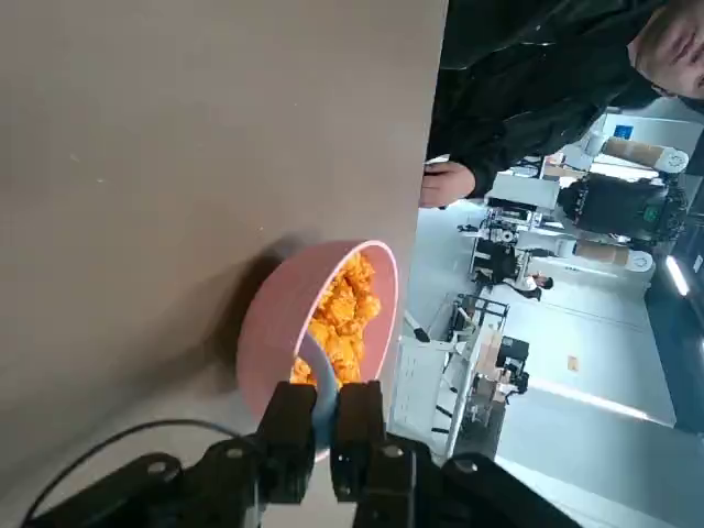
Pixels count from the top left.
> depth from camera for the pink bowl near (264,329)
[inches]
~8.2 inches
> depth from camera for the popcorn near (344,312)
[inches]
~10.5 inches
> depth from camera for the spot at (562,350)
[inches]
~261.2 inches
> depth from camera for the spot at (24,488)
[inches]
~5.9 inches
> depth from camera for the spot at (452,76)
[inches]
~31.8 inches
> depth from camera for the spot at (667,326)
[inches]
~264.4 inches
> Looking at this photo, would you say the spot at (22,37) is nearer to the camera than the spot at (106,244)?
Yes
